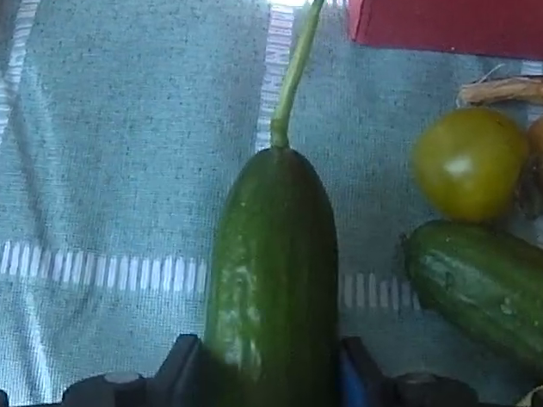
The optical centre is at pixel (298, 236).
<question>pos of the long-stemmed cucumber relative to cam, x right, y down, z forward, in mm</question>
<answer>(0, 16, 140)</answer>
